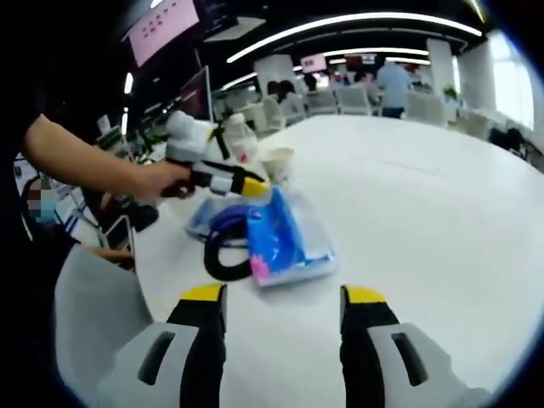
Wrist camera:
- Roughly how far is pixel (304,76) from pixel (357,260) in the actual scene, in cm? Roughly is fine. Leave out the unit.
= 288
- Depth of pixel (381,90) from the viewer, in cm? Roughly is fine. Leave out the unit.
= 184
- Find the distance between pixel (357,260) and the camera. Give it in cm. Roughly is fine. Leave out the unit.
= 21
